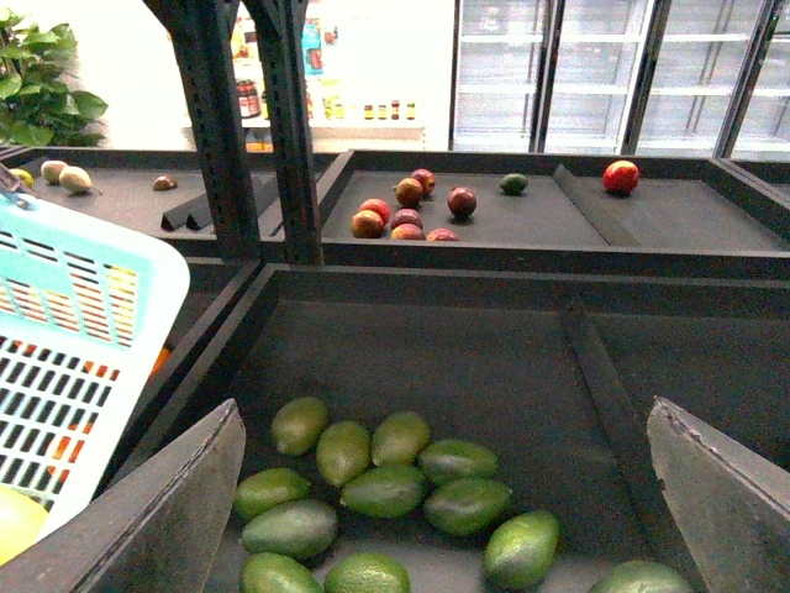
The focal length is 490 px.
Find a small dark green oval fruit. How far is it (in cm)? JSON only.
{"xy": [522, 546], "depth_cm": 47.1}
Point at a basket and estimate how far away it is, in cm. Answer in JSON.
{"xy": [91, 289], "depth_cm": 40.3}
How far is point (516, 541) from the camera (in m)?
0.47
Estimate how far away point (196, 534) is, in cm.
8.0
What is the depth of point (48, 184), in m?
1.60
